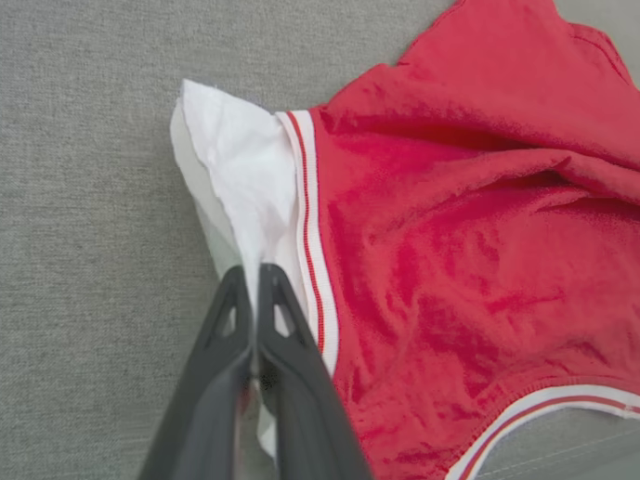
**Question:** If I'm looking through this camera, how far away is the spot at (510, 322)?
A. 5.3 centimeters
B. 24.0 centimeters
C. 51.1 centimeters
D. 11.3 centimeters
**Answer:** B

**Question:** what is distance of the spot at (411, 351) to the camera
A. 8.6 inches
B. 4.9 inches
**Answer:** A

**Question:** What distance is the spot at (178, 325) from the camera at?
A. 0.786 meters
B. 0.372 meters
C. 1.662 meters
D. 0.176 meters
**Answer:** D

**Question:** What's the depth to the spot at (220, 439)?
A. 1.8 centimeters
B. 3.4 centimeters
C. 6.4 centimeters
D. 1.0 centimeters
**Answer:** C

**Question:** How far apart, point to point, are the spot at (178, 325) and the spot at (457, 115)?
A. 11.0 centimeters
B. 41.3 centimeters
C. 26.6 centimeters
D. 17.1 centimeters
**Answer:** D

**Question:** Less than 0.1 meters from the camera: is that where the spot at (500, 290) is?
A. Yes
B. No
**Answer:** B

